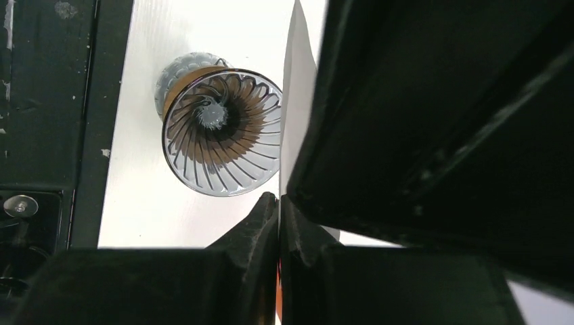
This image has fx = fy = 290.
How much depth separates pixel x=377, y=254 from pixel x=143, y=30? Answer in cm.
28.7 cm
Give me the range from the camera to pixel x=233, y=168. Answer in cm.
27.9 cm
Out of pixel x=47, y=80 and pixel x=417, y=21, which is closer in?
pixel x=417, y=21
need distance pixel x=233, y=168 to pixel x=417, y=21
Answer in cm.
25.1 cm
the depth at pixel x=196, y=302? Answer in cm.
3.0 cm
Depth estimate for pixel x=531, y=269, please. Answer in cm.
4.1 cm
